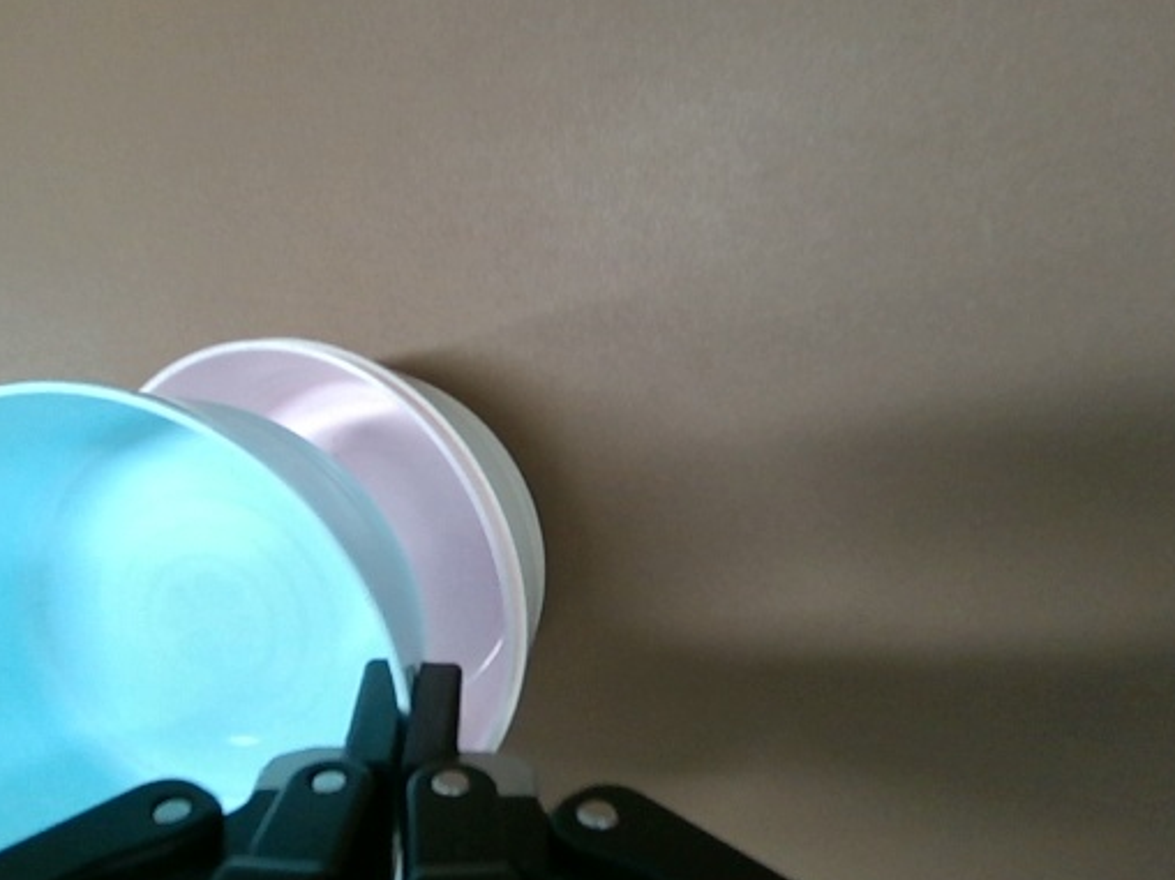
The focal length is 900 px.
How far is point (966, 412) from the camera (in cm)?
19.1
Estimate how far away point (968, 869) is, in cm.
19.8
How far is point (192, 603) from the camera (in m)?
0.19
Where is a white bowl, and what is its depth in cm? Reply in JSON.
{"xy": [518, 516], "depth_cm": 21.4}
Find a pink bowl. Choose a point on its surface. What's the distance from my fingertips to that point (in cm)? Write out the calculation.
Where the fingertips would meet: pixel (417, 717), depth ≈ 16.4 cm
Pink bowl: pixel (428, 493), depth ≈ 23.6 cm
Forward = object depth - fingertip depth = 23.6 - 16.4 = 7.2 cm
Right of the fingertips ≈ -0.2 cm
Down from the fingertips ≈ -3.3 cm
Total distance = sqrt(forward^2 + right^2 + down^2) = sqrt(7.2^2 + (-0.2)^2 + (-3.3)^2) = 7.9 cm
